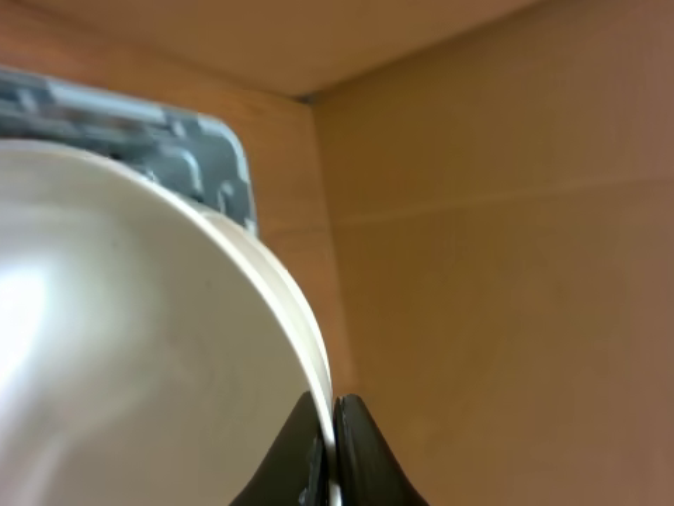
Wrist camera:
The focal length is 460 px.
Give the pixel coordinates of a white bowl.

(66, 323)

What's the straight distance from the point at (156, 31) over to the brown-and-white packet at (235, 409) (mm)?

Not in frame

